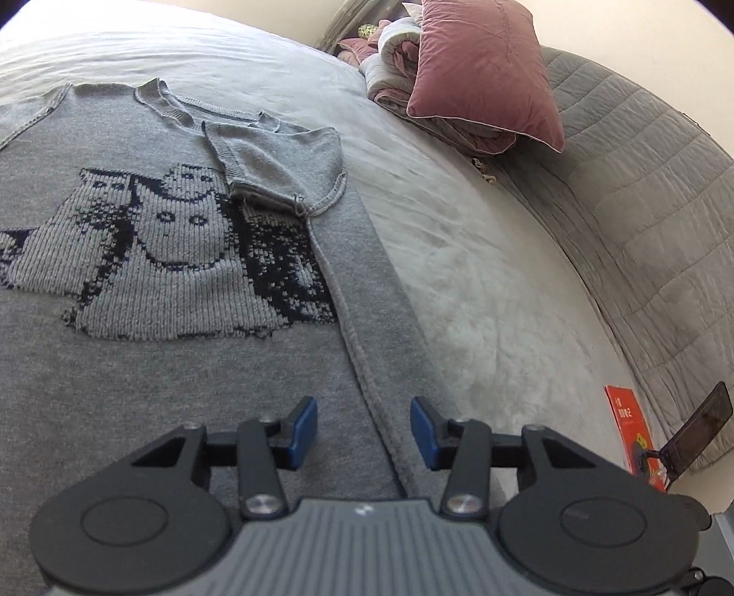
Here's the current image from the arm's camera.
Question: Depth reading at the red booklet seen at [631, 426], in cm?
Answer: 42.2 cm, roughly.

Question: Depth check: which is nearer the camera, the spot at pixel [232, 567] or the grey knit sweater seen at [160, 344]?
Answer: It's the spot at pixel [232, 567].

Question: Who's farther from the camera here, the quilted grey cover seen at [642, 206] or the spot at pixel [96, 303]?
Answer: The quilted grey cover seen at [642, 206], I'd say.

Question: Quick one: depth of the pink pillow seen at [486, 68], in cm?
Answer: Roughly 61.7 cm from the viewpoint.

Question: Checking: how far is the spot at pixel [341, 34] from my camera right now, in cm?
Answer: Maybe 159.2 cm.

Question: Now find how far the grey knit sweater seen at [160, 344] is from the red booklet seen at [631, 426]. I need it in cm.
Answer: It comes to 63.1 cm.

